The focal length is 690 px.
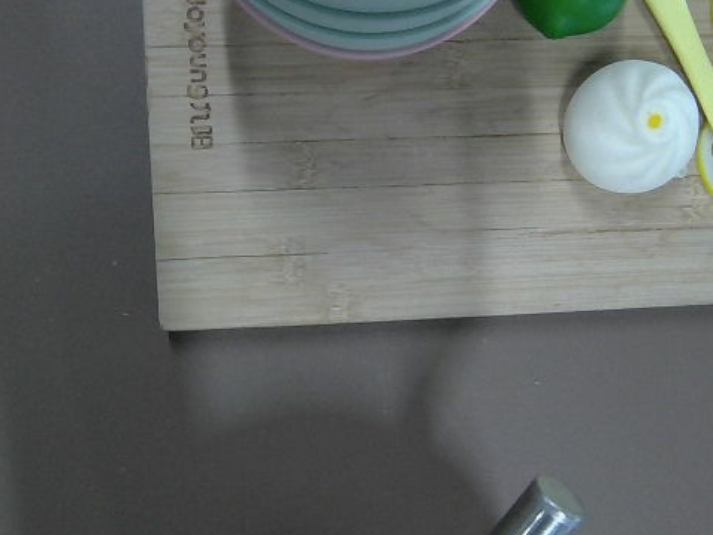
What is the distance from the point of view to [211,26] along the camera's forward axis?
12.46 inches

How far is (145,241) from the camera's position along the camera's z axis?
1.109 feet

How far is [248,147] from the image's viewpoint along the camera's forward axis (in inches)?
12.64

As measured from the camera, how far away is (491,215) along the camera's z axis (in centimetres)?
32.8

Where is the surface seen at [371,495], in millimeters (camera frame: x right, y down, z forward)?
(8, 115, 350)

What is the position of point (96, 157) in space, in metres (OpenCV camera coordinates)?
(-0.125, -0.053, 0.335)

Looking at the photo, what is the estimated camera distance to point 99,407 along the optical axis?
1.125 ft

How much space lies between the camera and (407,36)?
24.3cm

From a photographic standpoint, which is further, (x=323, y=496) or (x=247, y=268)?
(x=323, y=496)

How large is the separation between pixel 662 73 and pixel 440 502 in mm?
230

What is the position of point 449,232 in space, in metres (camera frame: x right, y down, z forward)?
(0.044, -0.017, 0.328)

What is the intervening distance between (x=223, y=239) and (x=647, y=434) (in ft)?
0.770

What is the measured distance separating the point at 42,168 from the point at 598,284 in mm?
274

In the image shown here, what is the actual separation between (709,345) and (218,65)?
11.01 inches

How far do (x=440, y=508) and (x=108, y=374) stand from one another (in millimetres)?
178

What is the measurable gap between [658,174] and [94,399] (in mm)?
285

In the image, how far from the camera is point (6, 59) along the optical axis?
33.0cm

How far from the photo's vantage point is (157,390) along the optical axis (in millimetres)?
343

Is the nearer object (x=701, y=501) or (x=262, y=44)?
(x=262, y=44)

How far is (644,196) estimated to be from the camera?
0.330 meters

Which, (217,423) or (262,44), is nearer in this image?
(262,44)
